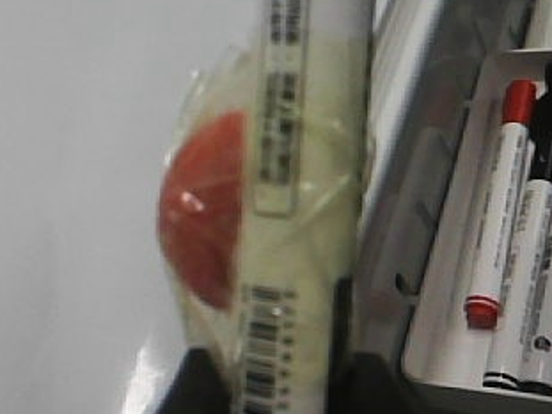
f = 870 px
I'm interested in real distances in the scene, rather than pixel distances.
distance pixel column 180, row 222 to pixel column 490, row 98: 39.3 centimetres
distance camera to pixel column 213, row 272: 10.3 centimetres
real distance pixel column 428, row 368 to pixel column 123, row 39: 21.2 centimetres
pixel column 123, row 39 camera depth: 25.4 centimetres
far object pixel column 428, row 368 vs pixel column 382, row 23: pixel column 428, row 368
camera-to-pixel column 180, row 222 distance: 10.7 centimetres
